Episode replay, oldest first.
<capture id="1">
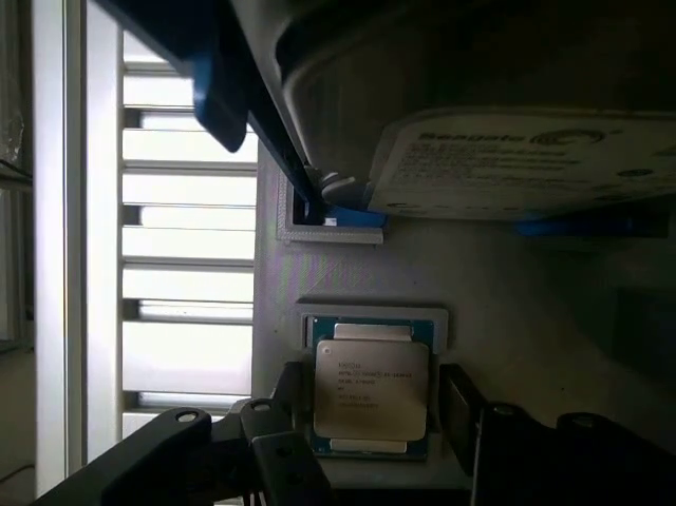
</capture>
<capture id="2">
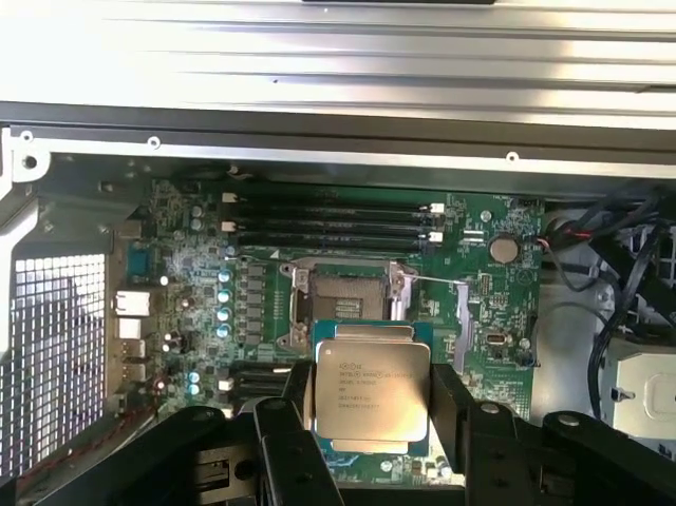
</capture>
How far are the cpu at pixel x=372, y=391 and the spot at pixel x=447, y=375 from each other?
2.6 centimeters

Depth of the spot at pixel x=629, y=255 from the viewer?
29.6 centimeters

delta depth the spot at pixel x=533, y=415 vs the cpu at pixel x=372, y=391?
18.1 centimeters

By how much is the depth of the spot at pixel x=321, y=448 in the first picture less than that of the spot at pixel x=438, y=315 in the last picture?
15.9 centimeters

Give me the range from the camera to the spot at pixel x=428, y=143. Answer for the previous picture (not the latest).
5.5 centimeters

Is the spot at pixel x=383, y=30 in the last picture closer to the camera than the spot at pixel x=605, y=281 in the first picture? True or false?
false

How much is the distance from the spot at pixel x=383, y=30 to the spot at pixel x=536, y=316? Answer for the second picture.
24.9 centimeters

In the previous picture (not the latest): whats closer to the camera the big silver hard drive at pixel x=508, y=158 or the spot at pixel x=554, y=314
the big silver hard drive at pixel x=508, y=158

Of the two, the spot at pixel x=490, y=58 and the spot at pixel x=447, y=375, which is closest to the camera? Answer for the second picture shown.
the spot at pixel x=447, y=375

